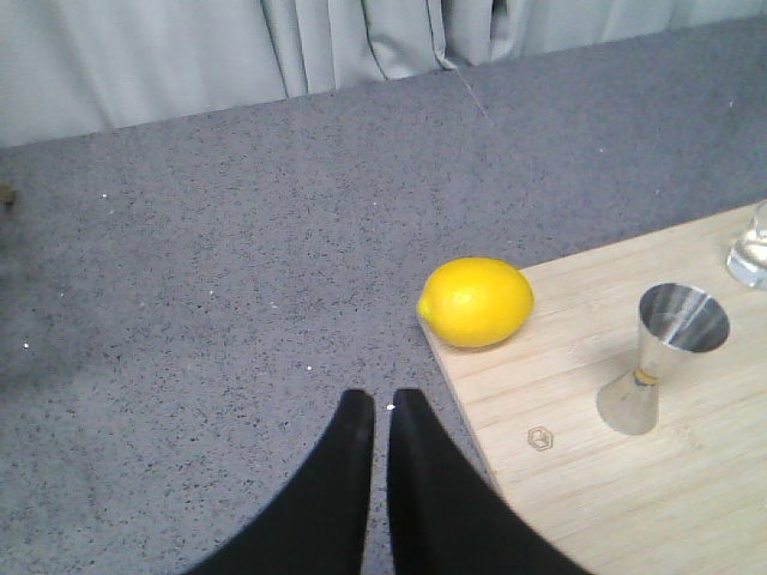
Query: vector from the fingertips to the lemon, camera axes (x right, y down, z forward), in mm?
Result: (63, -6, 289)
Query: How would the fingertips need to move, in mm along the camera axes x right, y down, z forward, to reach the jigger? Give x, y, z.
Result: (176, 2, 233)
